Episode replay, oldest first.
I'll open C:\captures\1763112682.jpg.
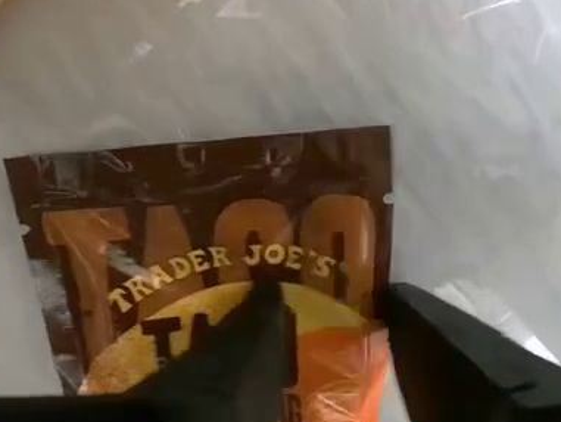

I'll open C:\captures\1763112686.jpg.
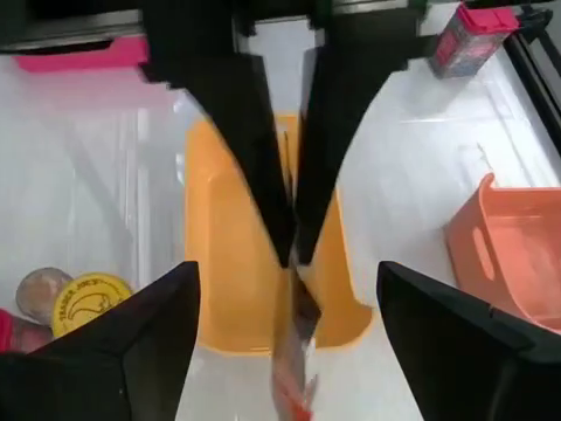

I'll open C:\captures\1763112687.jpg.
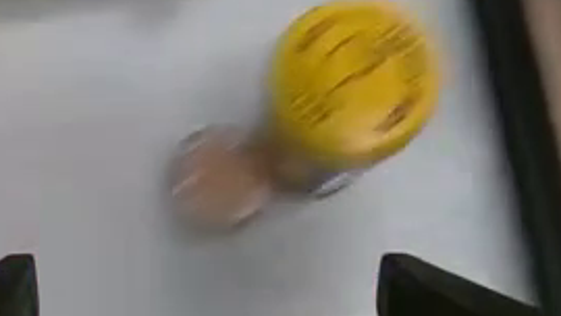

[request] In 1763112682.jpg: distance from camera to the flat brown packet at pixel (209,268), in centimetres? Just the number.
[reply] 9.4
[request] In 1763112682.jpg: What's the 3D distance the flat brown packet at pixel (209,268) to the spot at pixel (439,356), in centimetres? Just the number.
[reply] 4.5
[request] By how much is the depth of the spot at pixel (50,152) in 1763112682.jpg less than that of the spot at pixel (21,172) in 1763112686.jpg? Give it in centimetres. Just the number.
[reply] 27.6
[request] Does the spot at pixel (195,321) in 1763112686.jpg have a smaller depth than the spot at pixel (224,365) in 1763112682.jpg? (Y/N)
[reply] N
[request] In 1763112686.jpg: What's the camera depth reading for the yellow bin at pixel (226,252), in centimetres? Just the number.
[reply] 36.4
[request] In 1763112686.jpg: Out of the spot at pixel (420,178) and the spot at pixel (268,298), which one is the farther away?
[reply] spot at pixel (420,178)
